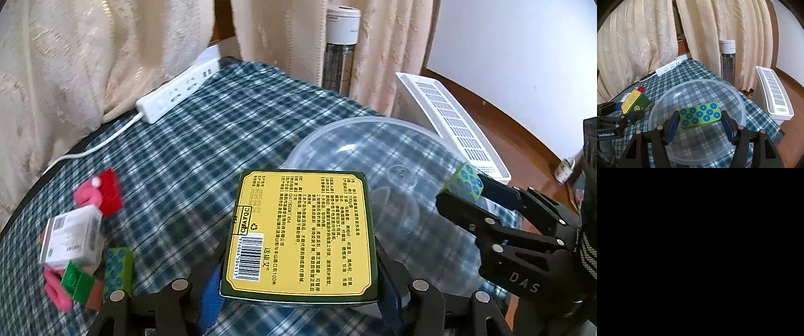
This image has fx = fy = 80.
The tower fan at (727, 60) from pixel (706, 96), distance? [centimeters] Leave out the unit.
Answer: 42.2
What's farther from the viewpoint: pixel (694, 46) or pixel (700, 136)?
Answer: pixel (694, 46)
Is the tower fan at (727, 60) farther from the camera than pixel (706, 96), or is it the other way around?
Answer: tower fan at (727, 60)
